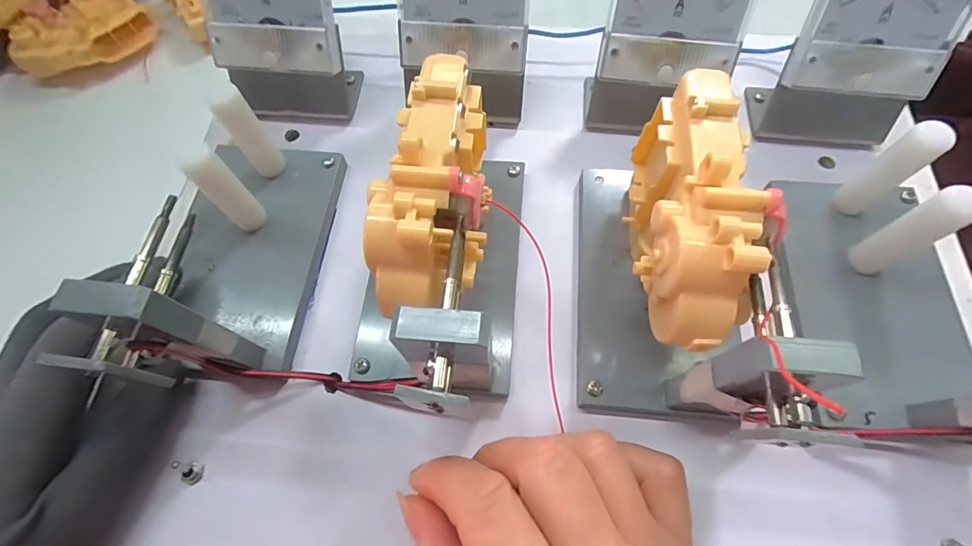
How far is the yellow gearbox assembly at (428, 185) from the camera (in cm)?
16.3
